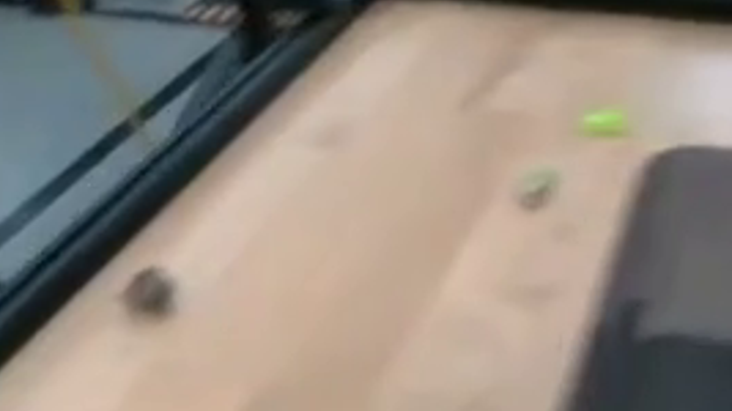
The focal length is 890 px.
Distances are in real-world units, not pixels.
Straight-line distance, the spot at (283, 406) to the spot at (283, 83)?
As the crow flies, the spot at (283, 406) to the spot at (283, 83) is 29.5 cm.
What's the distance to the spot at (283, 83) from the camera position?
Measured from the camera, the spot at (283, 83) is 60.3 cm away.
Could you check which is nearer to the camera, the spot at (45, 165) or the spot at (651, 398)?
In the depth comparison of the spot at (45, 165) and the spot at (651, 398), the closer one is the spot at (651, 398).
